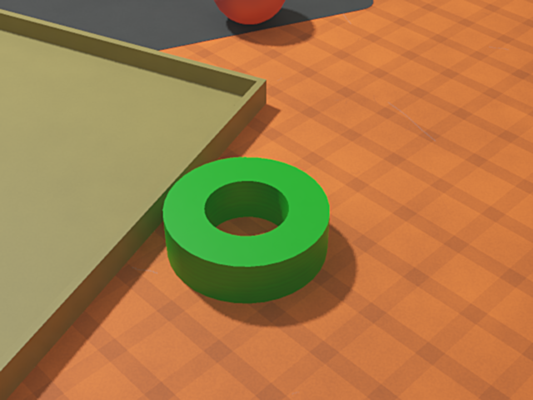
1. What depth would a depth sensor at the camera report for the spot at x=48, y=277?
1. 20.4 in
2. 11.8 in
2
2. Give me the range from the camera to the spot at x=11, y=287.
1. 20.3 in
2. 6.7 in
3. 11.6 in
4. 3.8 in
3
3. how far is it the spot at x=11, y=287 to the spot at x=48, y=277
0.5 in.
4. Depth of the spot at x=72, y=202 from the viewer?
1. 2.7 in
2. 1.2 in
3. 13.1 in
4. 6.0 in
3
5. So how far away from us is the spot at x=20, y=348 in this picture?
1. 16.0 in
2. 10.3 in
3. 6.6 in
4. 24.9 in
2
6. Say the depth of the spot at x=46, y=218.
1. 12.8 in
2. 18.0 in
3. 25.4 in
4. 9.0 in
1
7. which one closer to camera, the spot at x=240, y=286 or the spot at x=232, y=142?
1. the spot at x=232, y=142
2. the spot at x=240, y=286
2
